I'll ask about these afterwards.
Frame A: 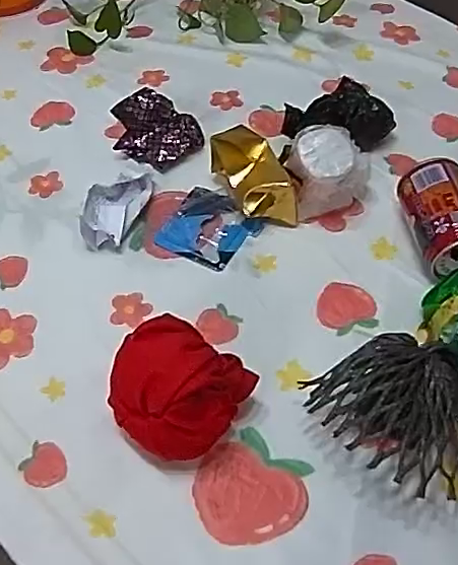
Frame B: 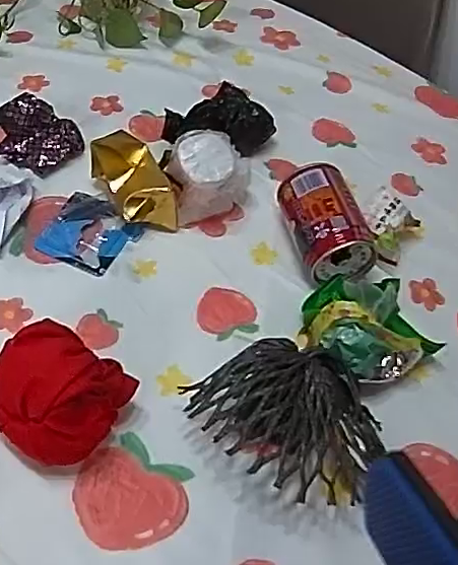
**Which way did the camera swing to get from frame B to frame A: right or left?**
left

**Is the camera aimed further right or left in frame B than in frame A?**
right

